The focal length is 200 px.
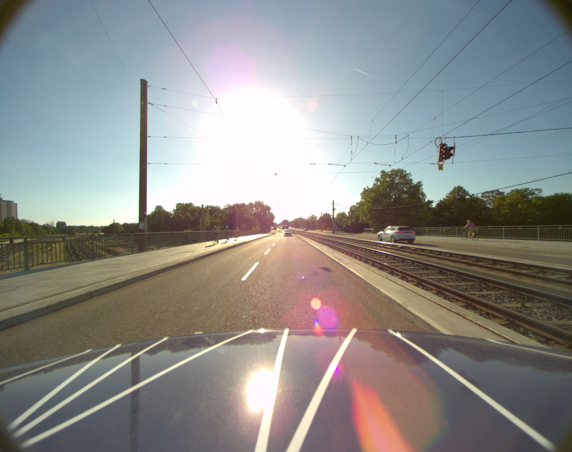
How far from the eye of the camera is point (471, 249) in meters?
14.5

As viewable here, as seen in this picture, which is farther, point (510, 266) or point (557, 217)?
point (557, 217)

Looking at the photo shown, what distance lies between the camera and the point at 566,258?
397 inches

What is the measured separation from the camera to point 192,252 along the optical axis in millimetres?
13411

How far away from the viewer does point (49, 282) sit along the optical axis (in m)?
6.09

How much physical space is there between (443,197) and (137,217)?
6212cm

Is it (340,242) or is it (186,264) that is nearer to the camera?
(186,264)

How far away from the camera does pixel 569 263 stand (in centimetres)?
871

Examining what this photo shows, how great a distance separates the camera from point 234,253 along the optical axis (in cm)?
1369

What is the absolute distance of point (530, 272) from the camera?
255 inches

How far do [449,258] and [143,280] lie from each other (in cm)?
1270

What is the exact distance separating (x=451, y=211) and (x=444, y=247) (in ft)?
139

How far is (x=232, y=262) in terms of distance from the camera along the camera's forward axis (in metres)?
9.87

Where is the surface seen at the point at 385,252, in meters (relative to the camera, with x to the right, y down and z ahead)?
(5.42, 1.32, 11.08)

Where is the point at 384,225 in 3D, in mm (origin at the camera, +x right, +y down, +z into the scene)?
(20599, -479, 42618)

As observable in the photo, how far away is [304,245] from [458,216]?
4811 centimetres

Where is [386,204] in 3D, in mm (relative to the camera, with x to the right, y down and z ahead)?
(20324, -4751, 40904)

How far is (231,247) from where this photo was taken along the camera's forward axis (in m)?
16.7

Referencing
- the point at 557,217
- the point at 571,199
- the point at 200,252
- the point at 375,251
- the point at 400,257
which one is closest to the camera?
the point at 400,257

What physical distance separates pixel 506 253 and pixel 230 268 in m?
15.9

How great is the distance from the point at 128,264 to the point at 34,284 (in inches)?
123

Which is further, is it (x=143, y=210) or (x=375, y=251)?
(x=143, y=210)

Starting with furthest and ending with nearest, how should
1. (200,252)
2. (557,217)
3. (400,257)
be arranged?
(557,217), (200,252), (400,257)
